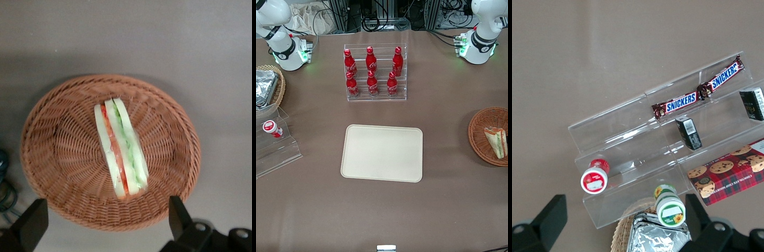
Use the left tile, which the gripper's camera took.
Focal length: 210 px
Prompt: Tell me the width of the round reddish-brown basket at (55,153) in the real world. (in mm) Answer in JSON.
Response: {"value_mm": 287}

